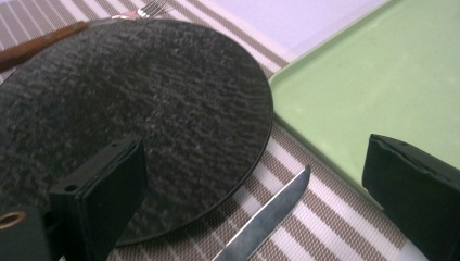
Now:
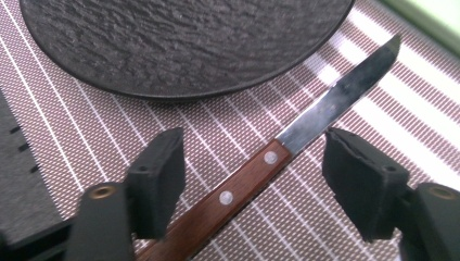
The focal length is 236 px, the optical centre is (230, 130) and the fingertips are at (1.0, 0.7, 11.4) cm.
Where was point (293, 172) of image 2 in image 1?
out of view
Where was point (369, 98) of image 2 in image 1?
[284, 227]
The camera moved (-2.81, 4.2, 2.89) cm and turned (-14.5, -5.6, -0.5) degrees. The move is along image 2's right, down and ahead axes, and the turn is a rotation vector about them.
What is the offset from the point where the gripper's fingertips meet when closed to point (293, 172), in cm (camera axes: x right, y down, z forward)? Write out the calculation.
Same point in image 1: out of view, so can't triangulate
Estimated depth ≈ 12.2 cm
Right of the camera = (x - centre x) · depth / focal length = (293 - 230) · 12.2 / 236 = 3.3 cm
Down from the camera = (y - centre y) · depth / focal length = (172 - 130) · 12.2 / 236 = 2.2 cm
From the fingertips = (right, down, depth) - fingertips = (3.3, 2.2, 12.2) - (1.0, 0.7, 11.4) = (2.3, 1.5, 0.8) cm
Between the fingers? maybe
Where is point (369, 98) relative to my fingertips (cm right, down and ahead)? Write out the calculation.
Same point in image 1: (284, 227)
Lens distortion: small
With the camera's turn undone = (284, 227) rotated by (14.5, 5.6, 0.5) degrees = (304, 165)
Shift in y = 165 - 98 = 67 px
Pixels from centre = 165 - 130 = 35 px
Depth = (focal length · move down - pixels from centre · move ahead) / shift = (236 · 4.2 - 35 · 2.89) / 67 = (991.2 - 101.15) / 67 = 890.05 / 67 = 13.3 cm
Right of the camera = (x - centre x) · depth / focal length = (369 - 230) · 13.3 / 236 = 7.8 cm
Down from the camera = (y - centre y) · depth / focal length = (98 - 130) · 13.3 / 236 = -1.8 cm
From the fingertips = (right, down, depth) - fingertips = (7.8, -1.8, 13.3) - (1.0, 0.7, 11.4) = (6.8, -2.5, 1.9) cm
Between the fingers? no
